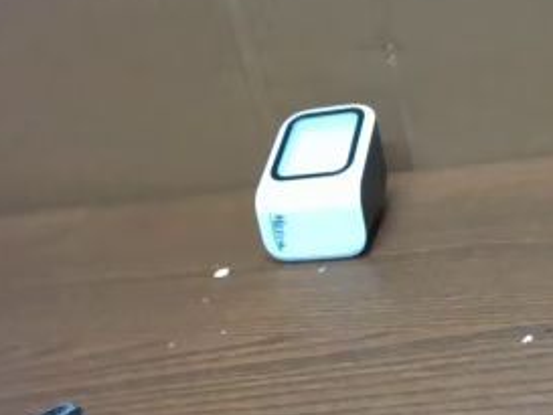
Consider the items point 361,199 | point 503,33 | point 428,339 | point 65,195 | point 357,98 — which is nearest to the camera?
point 428,339

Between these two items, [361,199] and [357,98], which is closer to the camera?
[361,199]

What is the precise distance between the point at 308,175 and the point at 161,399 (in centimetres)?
20.1

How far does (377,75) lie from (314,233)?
188 mm

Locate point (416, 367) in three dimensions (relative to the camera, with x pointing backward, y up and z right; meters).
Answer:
(-0.384, -0.095, 0.084)

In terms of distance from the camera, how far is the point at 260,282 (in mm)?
535

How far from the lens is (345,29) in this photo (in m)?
0.614

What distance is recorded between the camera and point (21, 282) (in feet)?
2.222

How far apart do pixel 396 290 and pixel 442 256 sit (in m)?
0.050

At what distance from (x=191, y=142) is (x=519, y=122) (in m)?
0.353

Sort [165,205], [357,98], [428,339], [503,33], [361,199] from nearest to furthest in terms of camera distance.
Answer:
[428,339] < [361,199] < [503,33] < [357,98] < [165,205]

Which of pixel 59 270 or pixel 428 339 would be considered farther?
pixel 59 270

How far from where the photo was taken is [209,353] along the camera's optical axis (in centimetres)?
46.8

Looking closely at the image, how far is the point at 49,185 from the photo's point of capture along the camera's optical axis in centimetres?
85.9

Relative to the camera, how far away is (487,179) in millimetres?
579

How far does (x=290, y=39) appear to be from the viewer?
64.1cm

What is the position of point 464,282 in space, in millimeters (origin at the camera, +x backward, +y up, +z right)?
(-445, -53, 132)

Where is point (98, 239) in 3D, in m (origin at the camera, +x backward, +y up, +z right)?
(-0.718, -0.033, -0.176)

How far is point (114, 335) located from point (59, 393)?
62 millimetres

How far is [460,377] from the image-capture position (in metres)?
0.362

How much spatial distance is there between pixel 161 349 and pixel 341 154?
199 mm

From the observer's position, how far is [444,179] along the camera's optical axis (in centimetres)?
60.6

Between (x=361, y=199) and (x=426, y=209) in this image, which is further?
(x=426, y=209)
